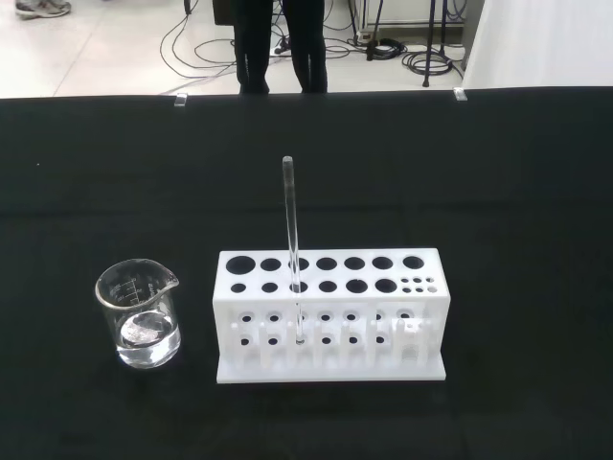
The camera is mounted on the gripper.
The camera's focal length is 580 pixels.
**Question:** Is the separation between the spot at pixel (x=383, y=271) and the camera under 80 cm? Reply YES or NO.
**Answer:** YES

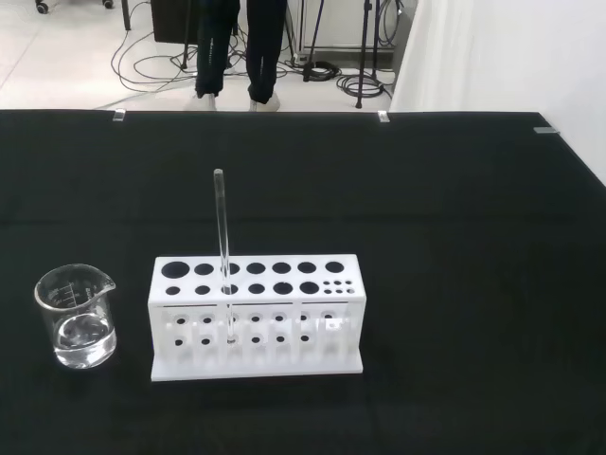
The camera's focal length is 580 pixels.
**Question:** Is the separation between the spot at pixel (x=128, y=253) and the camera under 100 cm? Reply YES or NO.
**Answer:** YES

